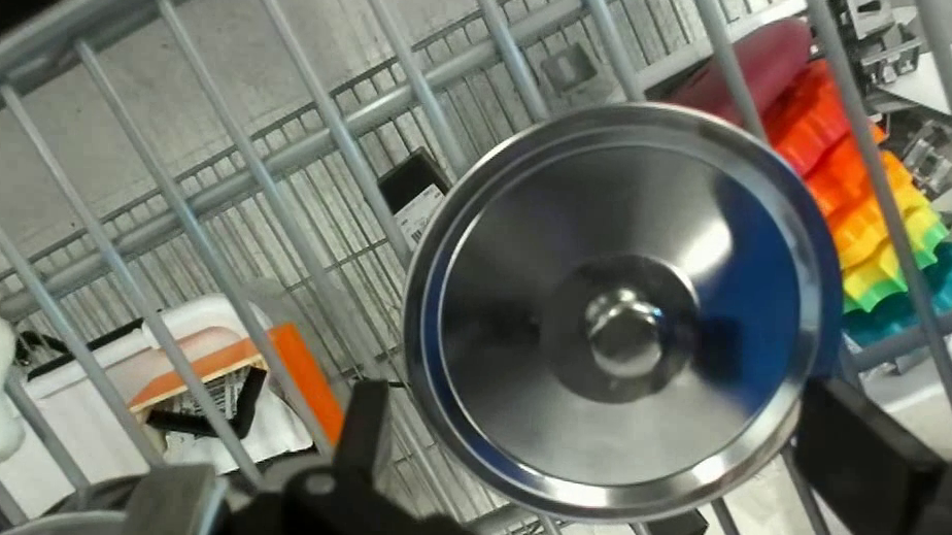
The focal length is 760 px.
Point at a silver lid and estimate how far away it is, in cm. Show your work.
Location: (624, 305)
Edges: (510, 497), (731, 126)
Apparent size = √((731 − 510)² + (497 − 126)²) = 432 px
Physical size ≈ 10.2 cm
Depth = focal length × physical size ÷ apparent size = 760 × 10.2 ÷ 432 = 17.9 cm
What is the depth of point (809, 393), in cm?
15.8
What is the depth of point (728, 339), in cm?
18.2
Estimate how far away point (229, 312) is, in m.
0.61
